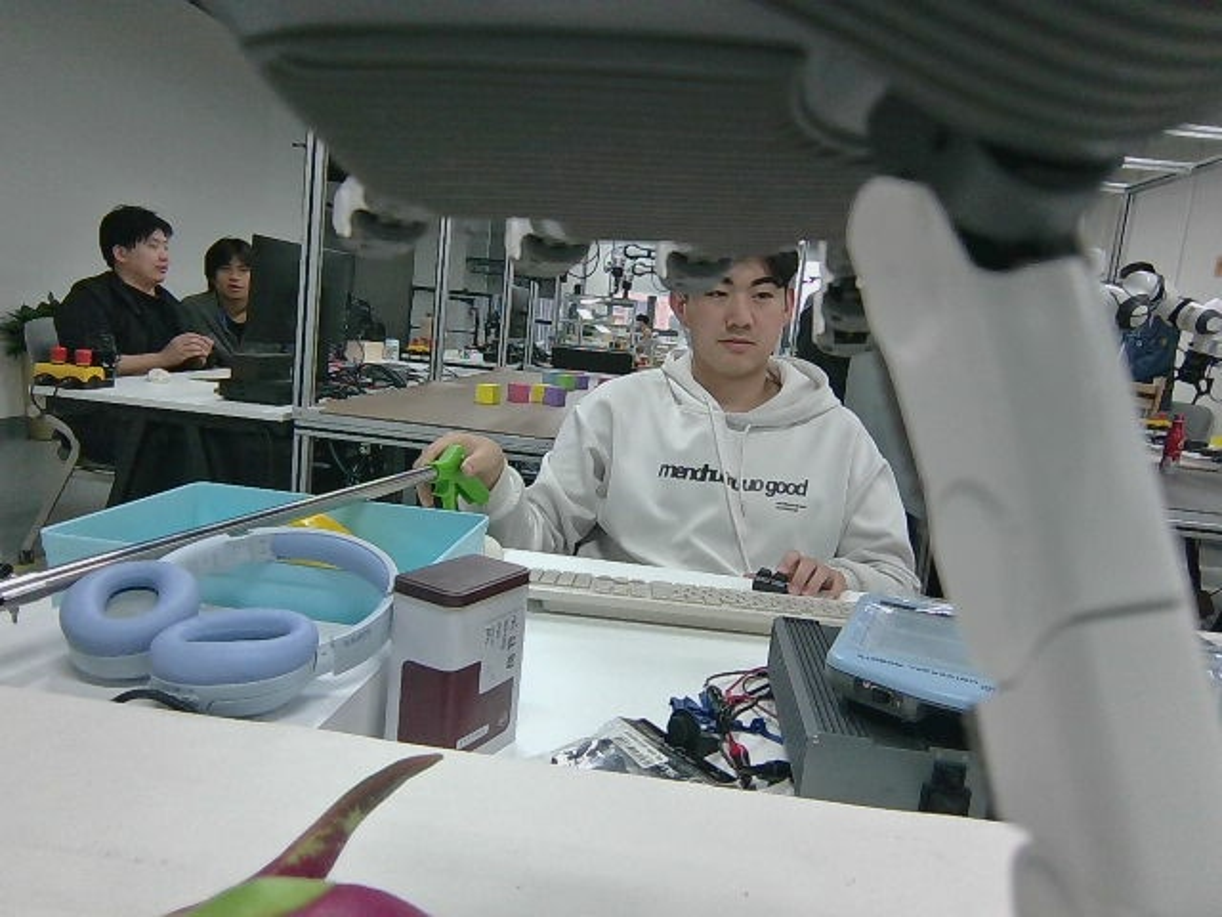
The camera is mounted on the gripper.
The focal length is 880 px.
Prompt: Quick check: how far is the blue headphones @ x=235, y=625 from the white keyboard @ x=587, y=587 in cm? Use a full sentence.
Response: The real-world distance between the blue headphones @ x=235, y=625 and the white keyboard @ x=587, y=587 is approximately 46.8cm.

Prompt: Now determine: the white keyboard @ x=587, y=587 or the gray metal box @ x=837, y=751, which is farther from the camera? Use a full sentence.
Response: In this photo, of the white keyboard @ x=587, y=587 and the gray metal box @ x=837, y=751, the more distant one is the white keyboard.

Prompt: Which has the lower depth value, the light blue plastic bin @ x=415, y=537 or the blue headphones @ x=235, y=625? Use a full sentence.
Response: Checking the light blue plastic bin @ x=415, y=537 against the blue headphones @ x=235, y=625, the one with less depth is the blue headphones.

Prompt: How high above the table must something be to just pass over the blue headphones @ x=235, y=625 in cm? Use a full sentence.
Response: Measured up from the table, the highest point of the blue headphones @ x=235, y=625 is at 3.0cm.

